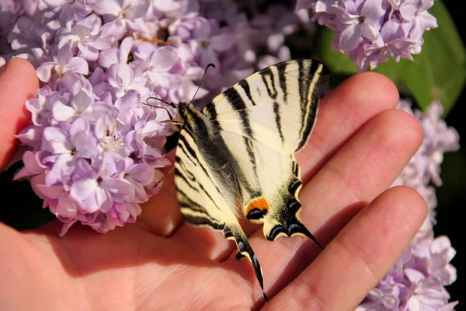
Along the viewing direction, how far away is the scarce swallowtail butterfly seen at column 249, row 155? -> 10.3 inches from the camera.
